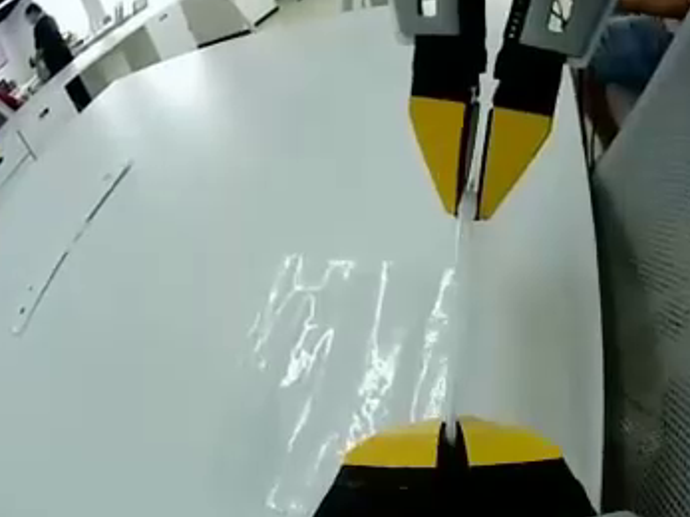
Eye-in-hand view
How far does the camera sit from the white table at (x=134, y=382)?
295 millimeters
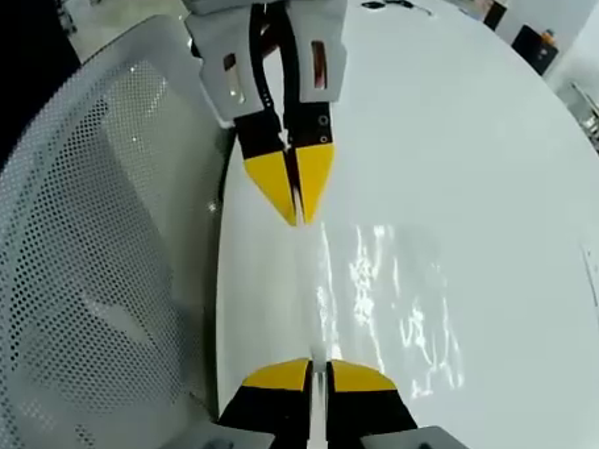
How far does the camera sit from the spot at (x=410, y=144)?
335 millimeters
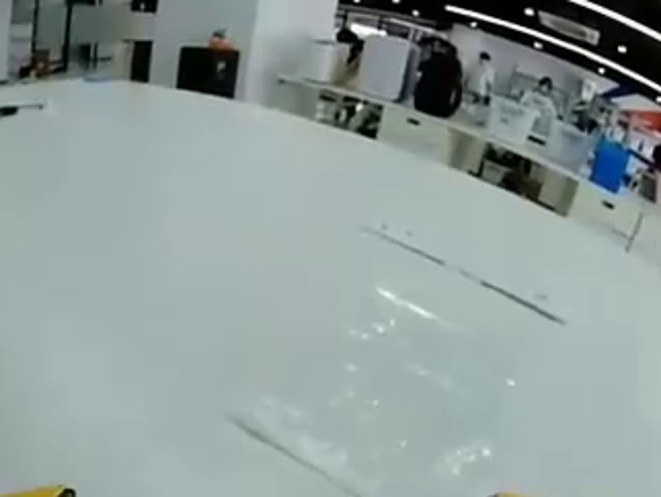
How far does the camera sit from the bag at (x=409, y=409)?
298 millimeters
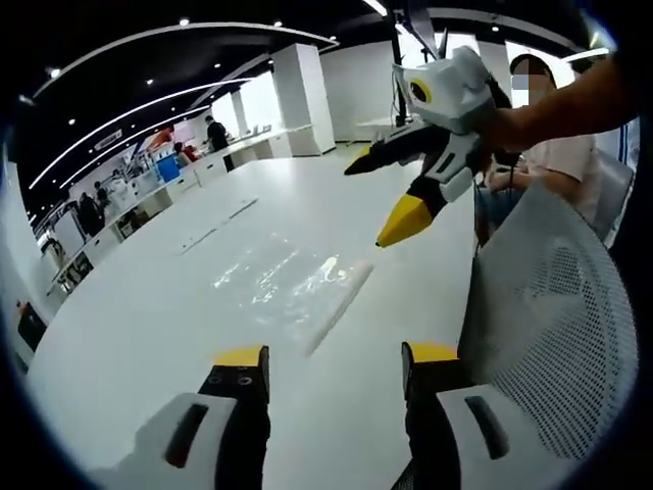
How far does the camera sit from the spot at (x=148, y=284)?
375 millimeters
